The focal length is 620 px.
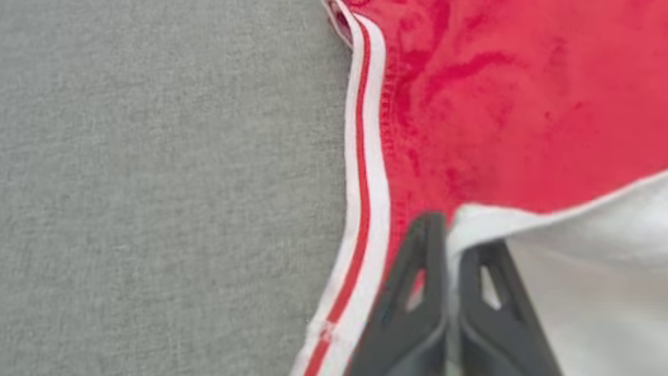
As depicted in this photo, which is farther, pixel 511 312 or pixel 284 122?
pixel 284 122

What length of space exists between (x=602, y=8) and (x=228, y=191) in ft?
0.582

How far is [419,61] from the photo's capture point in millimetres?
248

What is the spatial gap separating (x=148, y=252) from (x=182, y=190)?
2.6 centimetres

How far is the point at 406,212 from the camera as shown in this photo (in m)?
0.209

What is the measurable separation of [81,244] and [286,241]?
7.1 cm

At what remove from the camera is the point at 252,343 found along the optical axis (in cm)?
19.8

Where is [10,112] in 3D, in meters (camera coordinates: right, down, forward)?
(-0.130, -0.031, 0.272)

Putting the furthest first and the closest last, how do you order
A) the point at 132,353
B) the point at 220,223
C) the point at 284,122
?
the point at 284,122 > the point at 220,223 > the point at 132,353

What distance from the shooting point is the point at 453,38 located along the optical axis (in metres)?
0.251

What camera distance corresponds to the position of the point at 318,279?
0.207m

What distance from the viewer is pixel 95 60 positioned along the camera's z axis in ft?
0.933

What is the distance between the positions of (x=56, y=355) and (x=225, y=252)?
5.9 centimetres

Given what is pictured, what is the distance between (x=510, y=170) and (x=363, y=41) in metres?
0.083

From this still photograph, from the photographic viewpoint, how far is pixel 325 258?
0.691 feet

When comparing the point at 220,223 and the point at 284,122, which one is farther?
the point at 284,122

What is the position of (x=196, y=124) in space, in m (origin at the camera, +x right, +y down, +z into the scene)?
(-0.052, -0.025, 0.253)

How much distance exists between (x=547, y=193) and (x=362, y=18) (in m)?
0.108

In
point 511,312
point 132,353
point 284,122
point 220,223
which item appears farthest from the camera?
point 284,122

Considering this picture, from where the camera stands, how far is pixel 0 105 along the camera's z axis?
275mm

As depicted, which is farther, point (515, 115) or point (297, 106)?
point (297, 106)

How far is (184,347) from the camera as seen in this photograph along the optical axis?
0.201 metres

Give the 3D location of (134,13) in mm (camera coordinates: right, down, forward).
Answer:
(-91, -82, 303)
